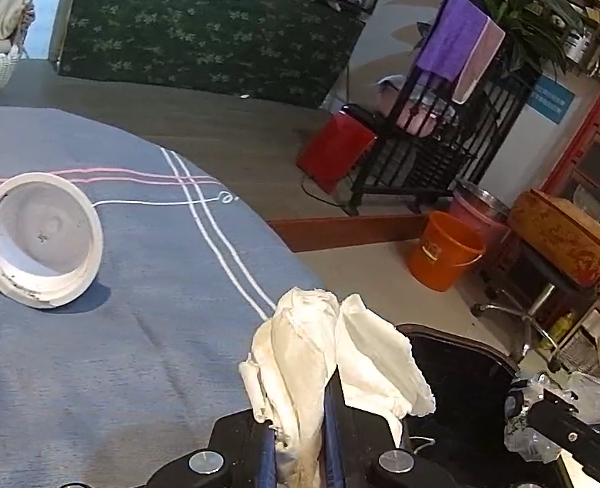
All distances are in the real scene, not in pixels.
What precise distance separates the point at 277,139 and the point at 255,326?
6.440 feet

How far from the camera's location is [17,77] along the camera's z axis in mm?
1749

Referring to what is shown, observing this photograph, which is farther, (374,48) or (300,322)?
(374,48)

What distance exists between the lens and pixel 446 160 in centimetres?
203.8

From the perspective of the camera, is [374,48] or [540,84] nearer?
[540,84]

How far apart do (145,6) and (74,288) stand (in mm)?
2202

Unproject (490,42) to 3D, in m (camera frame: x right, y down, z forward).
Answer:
(0.767, -0.827, 1.523)

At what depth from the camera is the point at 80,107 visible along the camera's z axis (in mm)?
1687

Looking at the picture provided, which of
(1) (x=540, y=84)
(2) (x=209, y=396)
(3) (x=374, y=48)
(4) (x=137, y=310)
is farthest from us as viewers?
(3) (x=374, y=48)

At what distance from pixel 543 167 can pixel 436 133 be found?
28.73 inches

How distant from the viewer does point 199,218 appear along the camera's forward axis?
39.6 centimetres

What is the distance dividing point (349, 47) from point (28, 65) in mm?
2077

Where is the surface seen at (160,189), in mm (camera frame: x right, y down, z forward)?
(-136, -54, 410)

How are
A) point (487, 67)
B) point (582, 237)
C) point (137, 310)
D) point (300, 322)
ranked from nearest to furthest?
point (300, 322)
point (137, 310)
point (582, 237)
point (487, 67)

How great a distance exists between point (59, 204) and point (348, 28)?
2927 millimetres

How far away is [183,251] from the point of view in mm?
351

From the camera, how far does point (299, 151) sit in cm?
213.3

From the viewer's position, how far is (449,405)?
50.3 cm

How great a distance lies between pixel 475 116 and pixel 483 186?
0.404 meters

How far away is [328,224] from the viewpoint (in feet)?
5.446

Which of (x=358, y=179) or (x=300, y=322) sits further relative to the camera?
(x=358, y=179)

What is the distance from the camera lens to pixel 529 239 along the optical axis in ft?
5.107

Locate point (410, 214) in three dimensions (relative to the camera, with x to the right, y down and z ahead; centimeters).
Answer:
(51.9, -14.0, 201.8)
